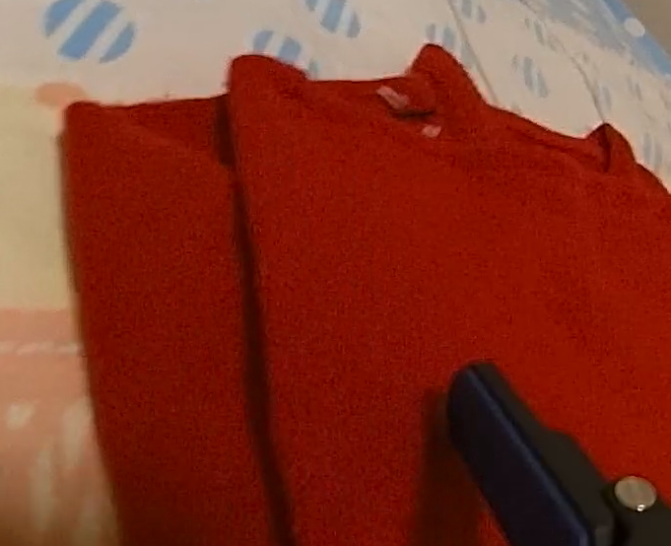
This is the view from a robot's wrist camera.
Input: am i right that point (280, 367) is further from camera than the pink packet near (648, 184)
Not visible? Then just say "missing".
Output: missing
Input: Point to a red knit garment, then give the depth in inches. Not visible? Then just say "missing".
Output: (457, 308), 6.5 in
